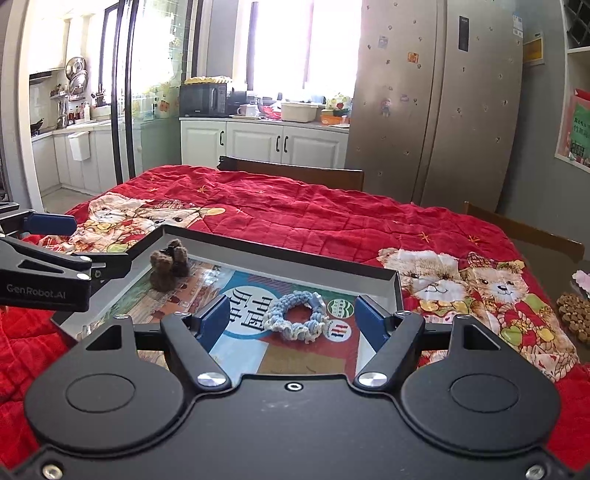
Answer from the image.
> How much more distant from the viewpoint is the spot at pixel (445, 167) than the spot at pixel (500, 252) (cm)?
80.3 cm
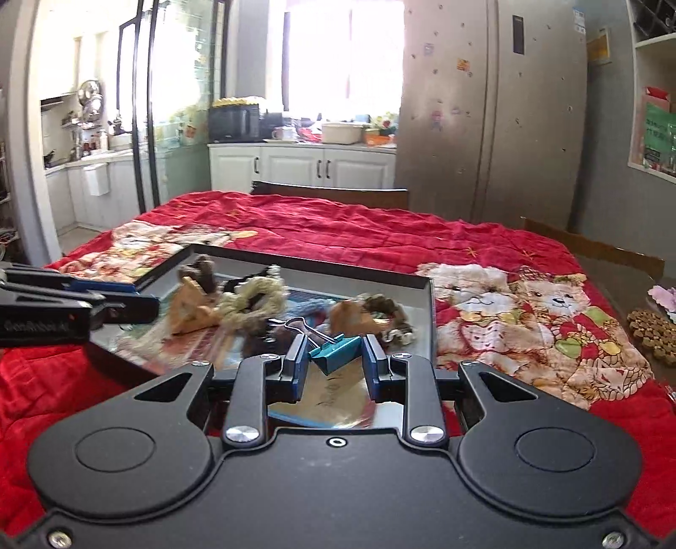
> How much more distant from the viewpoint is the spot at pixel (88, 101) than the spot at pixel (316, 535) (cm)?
242.8 cm
